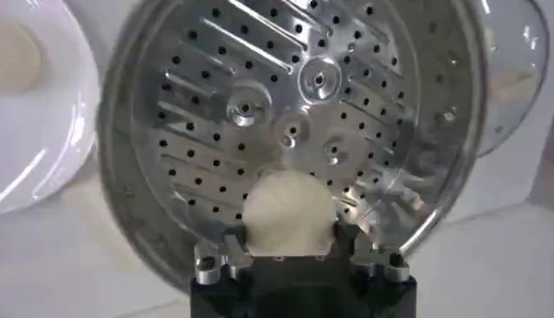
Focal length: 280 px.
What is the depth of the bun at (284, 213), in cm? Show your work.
True span ≈ 7.2 cm
Opposite edges: (242, 213), (336, 213)
Span in pixels = 336 - 242 = 94 px
Depth = focal length * true span / span in pixels = 280 * 7.2 / 94 = 21.4 cm
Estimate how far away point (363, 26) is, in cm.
24.9
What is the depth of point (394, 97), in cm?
28.3
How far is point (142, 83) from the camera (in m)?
0.214
